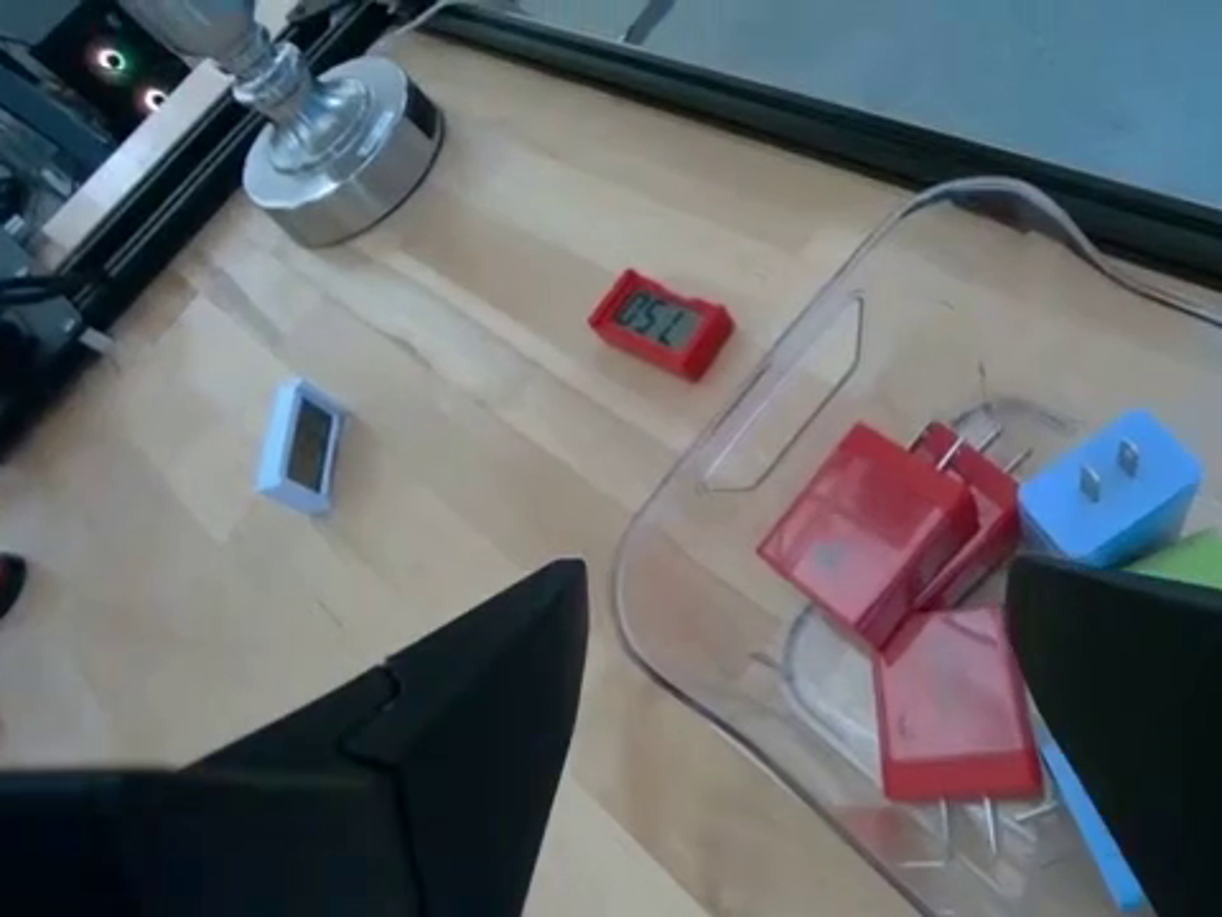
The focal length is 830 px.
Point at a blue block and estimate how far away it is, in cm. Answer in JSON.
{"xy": [1108, 485], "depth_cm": 23.5}
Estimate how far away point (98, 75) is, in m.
2.007
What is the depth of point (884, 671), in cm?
25.9
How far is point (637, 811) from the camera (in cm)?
30.0
